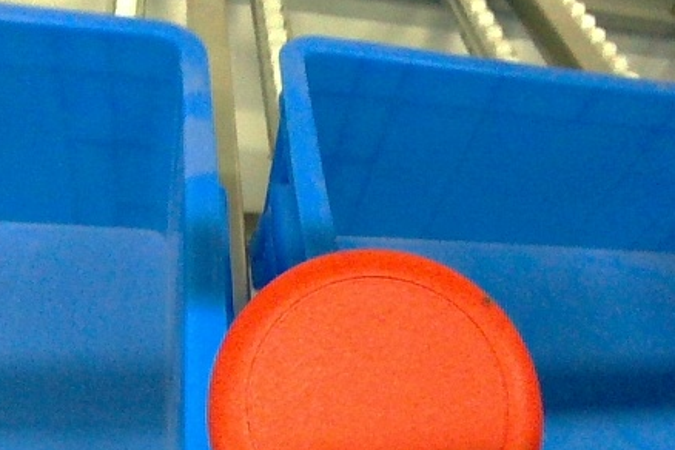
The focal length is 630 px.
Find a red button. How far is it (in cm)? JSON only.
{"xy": [375, 415], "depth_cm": 6.6}
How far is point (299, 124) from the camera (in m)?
0.322
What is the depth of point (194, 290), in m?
0.245
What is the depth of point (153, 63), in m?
0.350
